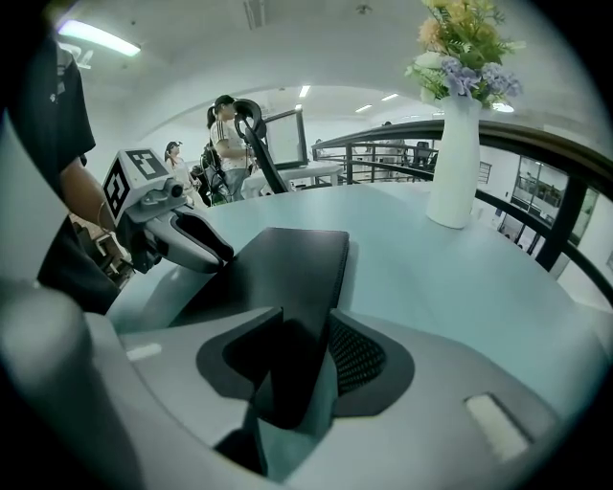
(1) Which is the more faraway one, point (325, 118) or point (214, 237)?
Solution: Point (325, 118).
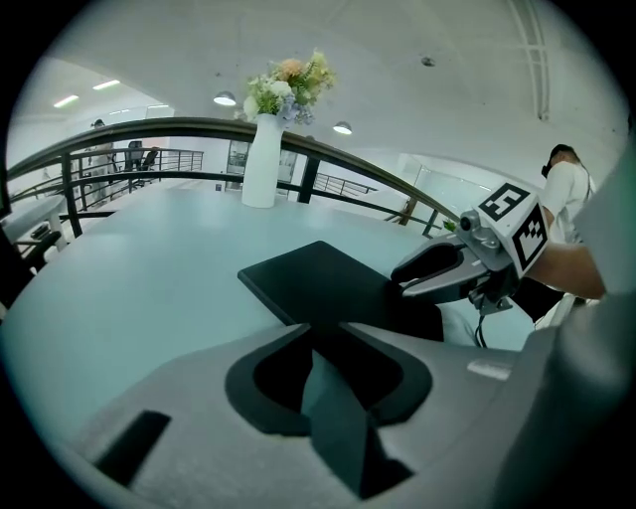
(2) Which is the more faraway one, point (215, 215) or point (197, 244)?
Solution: Point (215, 215).
